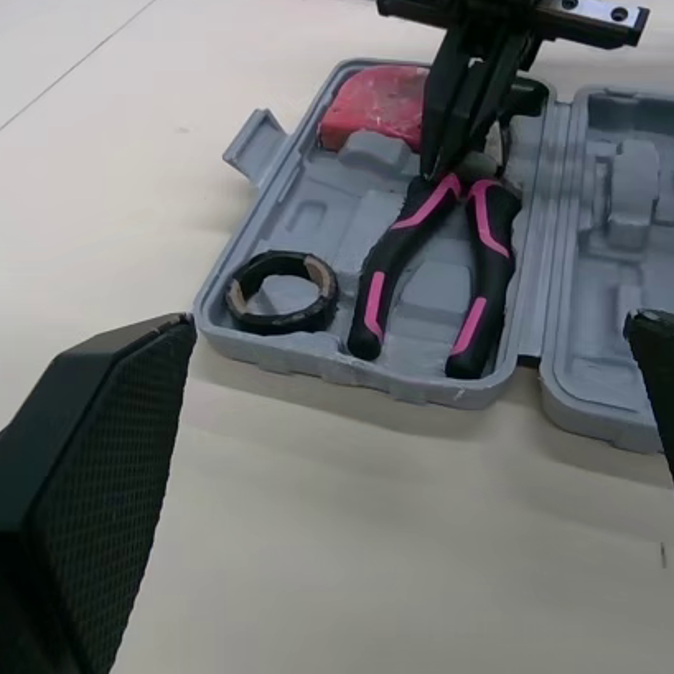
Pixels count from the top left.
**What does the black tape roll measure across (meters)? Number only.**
0.043

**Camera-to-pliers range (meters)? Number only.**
0.274

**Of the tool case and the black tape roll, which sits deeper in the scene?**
tool case

